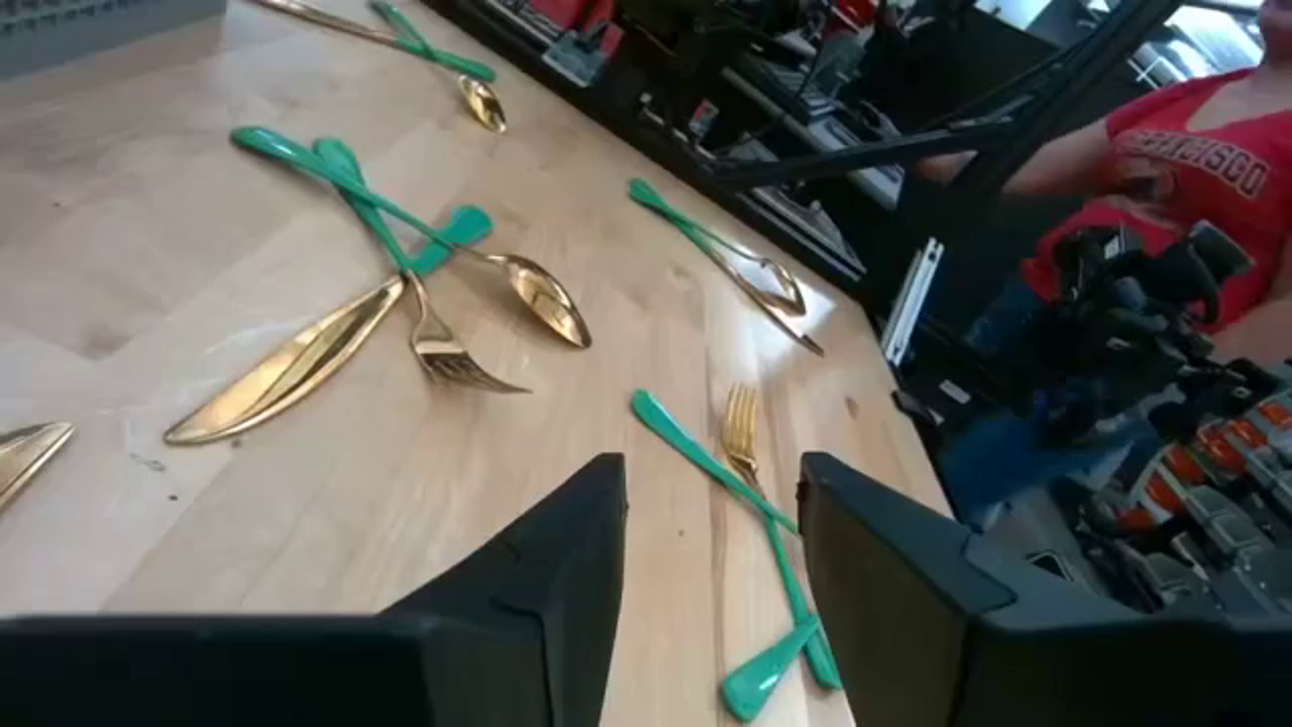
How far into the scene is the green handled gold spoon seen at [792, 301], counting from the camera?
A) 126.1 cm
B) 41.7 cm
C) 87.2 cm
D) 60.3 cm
D
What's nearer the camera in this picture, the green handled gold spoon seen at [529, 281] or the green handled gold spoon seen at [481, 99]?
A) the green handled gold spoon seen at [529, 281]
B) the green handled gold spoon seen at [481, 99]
A
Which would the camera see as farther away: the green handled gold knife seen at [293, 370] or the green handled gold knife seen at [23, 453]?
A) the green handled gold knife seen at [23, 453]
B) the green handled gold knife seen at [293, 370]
B
